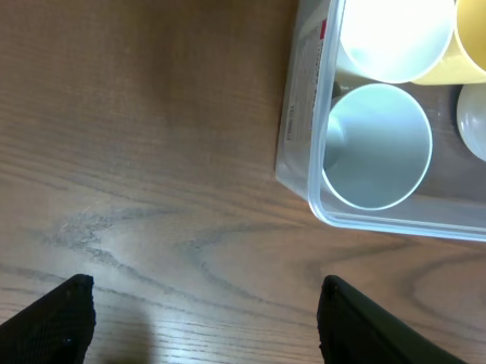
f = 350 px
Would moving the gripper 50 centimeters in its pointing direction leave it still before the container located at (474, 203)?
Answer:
No
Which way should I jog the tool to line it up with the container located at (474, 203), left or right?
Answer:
Right
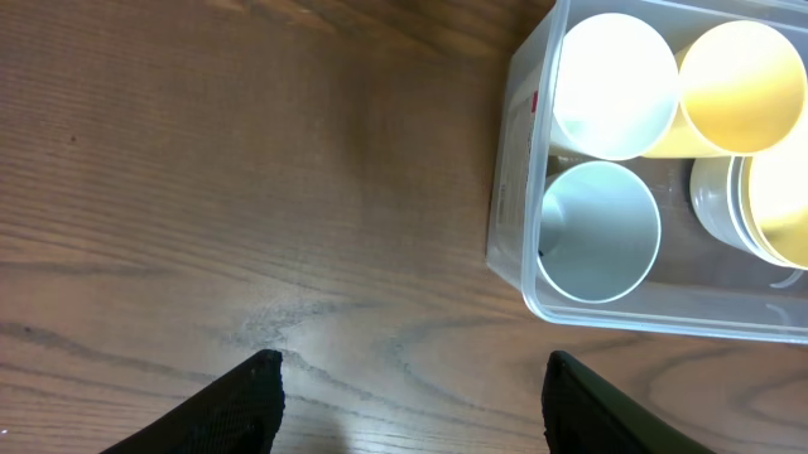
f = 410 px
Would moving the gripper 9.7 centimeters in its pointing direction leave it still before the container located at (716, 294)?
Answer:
Yes
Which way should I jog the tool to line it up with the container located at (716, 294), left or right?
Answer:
Right
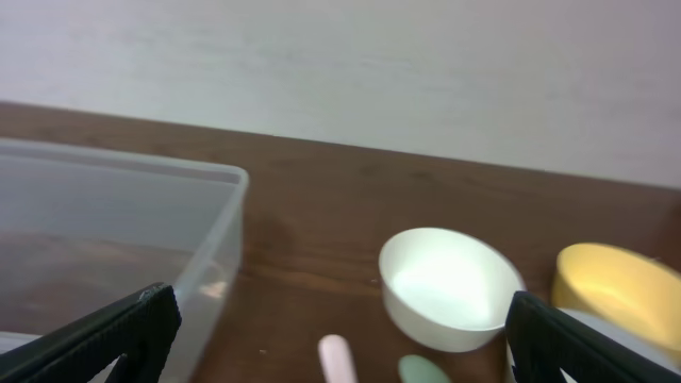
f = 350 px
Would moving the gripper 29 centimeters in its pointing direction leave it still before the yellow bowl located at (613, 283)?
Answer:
No
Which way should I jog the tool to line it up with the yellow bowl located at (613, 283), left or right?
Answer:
Right
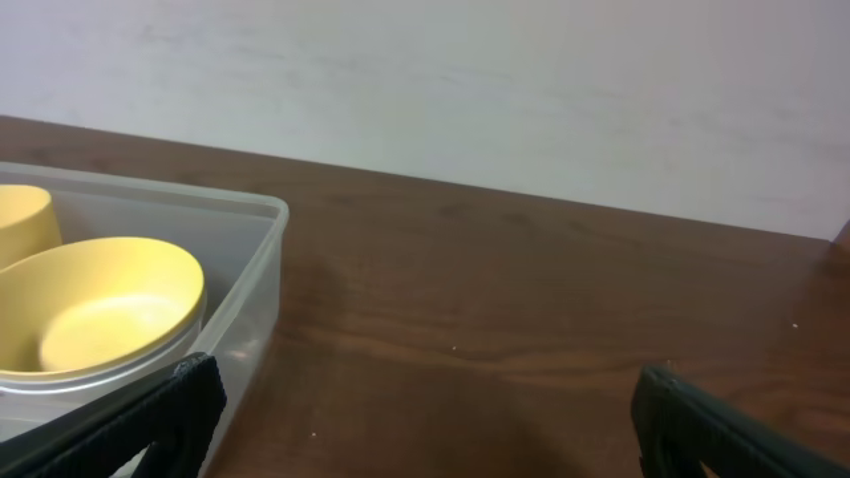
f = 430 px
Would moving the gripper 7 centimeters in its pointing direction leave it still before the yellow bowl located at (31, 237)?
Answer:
Yes
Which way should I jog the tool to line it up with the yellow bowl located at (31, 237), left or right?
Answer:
Left
